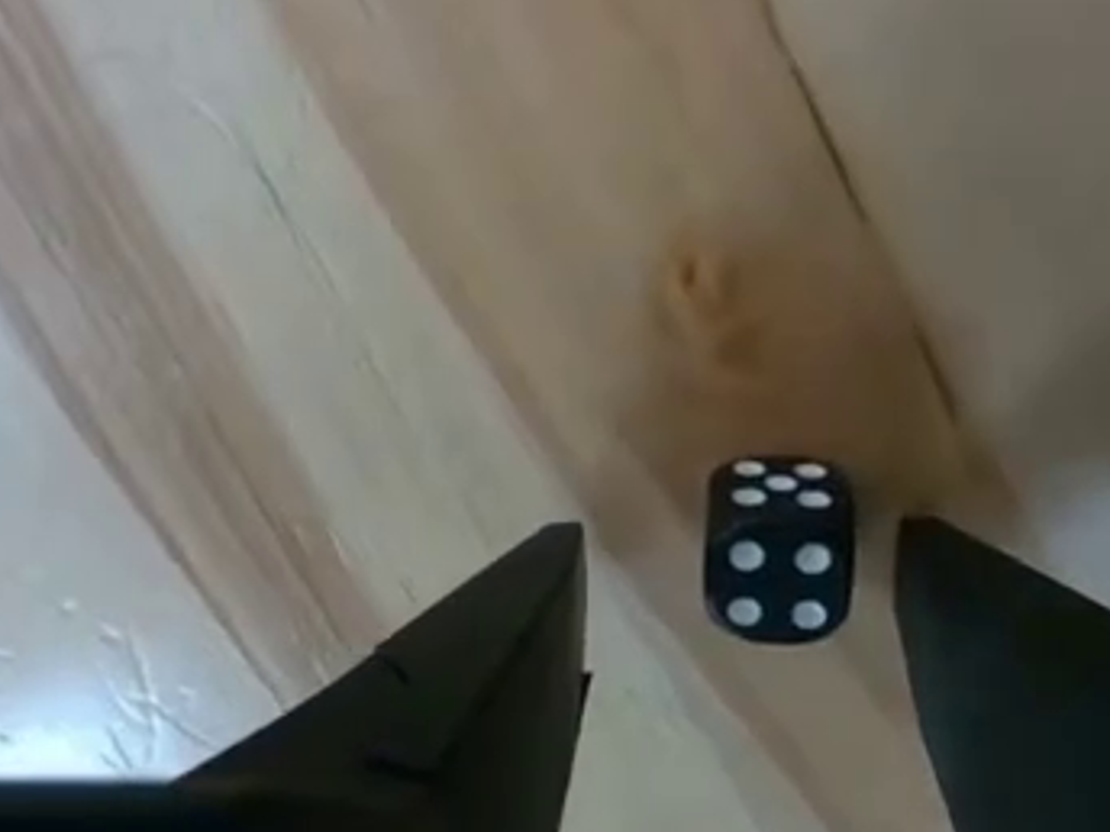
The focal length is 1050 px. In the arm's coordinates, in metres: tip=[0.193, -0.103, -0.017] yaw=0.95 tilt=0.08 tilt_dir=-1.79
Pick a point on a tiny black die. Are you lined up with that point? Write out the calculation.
Tiny black die: pixel (776, 553)
Where the gripper would land: (754, 560)
Offset right in the image ≈ 0.001 m
Offset up in the image ≈ 0.009 m
Image right, in the arm's axes = (cos(yaw), sin(yaw)) = (cos(0.95), sin(0.95)) = (0.582, 0.813)
Image up, in the arm's axes = (-sin(yaw), cos(yaw)) = (-0.813, 0.582)
Move = offset right · image right + offset up · image up = 0.001 · (0.582, 0.813) + 0.009 · (-0.813, 0.582) = (-0.007, 0.006) m
Target = tip + move = (0.193, -0.103) + (-0.007, 0.006) = (0.186, -0.097) m
Distance to move = √((-0.007)² + 0.006²) = 0.009 m
Lined up (within 0.02 m)? 0.009 < 0.02, so yes
